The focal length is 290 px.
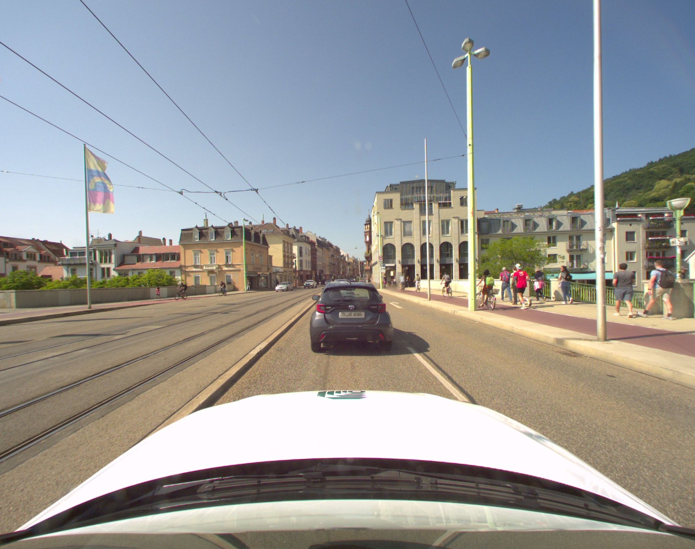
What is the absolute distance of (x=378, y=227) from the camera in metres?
45.3

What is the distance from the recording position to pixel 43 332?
960cm

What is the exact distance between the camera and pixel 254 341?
22.4 ft

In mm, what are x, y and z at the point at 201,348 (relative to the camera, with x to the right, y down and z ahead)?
(-3222, 1611, 6316)

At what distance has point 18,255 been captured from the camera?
66.7 meters

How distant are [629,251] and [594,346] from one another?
50.8m

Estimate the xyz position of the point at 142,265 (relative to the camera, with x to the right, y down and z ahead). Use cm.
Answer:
(-3520, -161, 4921)

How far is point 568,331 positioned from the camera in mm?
7304

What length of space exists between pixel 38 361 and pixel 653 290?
15.4 meters

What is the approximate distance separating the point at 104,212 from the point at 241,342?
17.8 meters

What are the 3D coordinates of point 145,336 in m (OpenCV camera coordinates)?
(-5.65, 1.70, 7.97)

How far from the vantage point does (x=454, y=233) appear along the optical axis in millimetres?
44890

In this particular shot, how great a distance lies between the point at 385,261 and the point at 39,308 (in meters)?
37.6

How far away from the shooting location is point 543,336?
23.8ft

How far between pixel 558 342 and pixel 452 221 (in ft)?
134

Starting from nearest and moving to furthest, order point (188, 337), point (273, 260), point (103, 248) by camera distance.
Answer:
1. point (188, 337)
2. point (103, 248)
3. point (273, 260)

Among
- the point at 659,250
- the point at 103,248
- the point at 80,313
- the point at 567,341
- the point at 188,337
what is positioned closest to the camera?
the point at 567,341

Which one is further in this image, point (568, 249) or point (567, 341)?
point (568, 249)

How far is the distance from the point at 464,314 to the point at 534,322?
122 inches

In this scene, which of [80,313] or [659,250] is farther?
[659,250]

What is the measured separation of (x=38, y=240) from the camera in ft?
246

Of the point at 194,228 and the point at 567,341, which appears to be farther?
the point at 194,228

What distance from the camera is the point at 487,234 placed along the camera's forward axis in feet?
149
